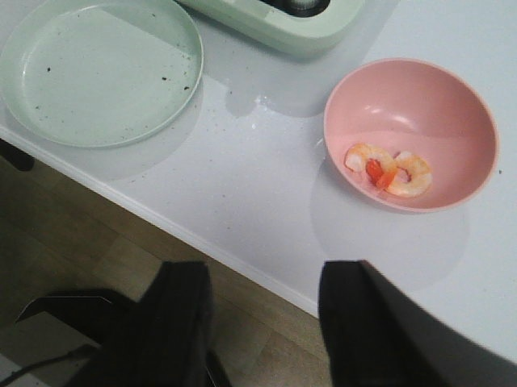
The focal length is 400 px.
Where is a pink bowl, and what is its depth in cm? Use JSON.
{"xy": [399, 105], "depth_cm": 35.9}
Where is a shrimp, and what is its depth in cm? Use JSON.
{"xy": [408, 161], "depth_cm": 34.9}
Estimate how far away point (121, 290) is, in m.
1.082
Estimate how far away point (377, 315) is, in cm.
8.7
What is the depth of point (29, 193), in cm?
117.9
